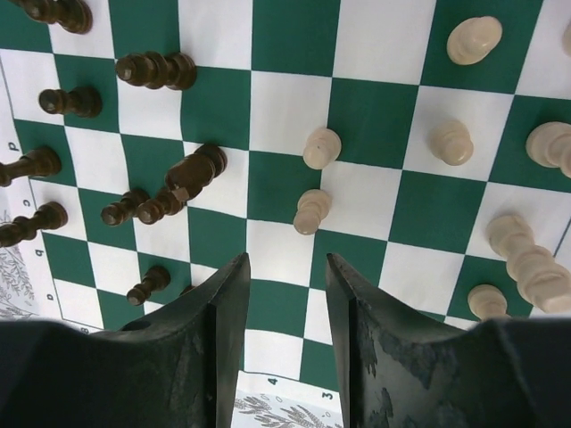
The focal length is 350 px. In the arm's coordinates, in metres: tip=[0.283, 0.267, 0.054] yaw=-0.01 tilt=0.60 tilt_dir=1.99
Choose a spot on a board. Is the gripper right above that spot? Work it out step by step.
Board: pixel (361, 69)
Going straight down, the gripper lands at: (305, 230)
Gap right in the image ≈ 0.024 m
Gap up in the image ≈ 0.079 m
Image right, in the arm's axes = (cos(yaw), sin(yaw)) = (cos(-0.01), sin(-0.01)) = (1.000, -0.010)
Image up, in the arm's axes = (-sin(yaw), cos(yaw)) = (0.010, 1.000)
Move = gap right * image right + gap up * image up = 0.024 * (1.000, -0.010) + 0.079 * (0.010, 1.000) = (0.025, 0.079) m
Goal = tip + move = (0.283, 0.267) + (0.025, 0.079) = (0.308, 0.346) m
Length of the move = sqrt(0.025^2 + 0.079^2) = 0.083 m
Lined up (within 0.02 m)? 0.083 >= 0.02, so no
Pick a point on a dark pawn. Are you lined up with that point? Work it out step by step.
Dark pawn: pixel (50, 216)
Going straight down, the gripper lands at: (305, 230)
Gap right in the image ≈ -0.159 m
Gap up in the image ≈ -0.001 m
Image right, in the arm's axes = (cos(yaw), sin(yaw)) = (cos(-0.01), sin(-0.01)) = (1.000, -0.010)
Image up, in the arm's axes = (-sin(yaw), cos(yaw)) = (0.010, 1.000)
Move = gap right * image right + gap up * image up = -0.159 * (1.000, -0.010) + (-0.001) * (0.010, 1.000) = (-0.159, 0.001) m
Goal = tip + move = (0.283, 0.267) + (-0.159, 0.001) = (0.124, 0.268) m
Length of the move = sqrt((-0.159)^2 + 0.001^2) = 0.159 m
Lined up (within 0.02 m)? 0.159 >= 0.02, so no
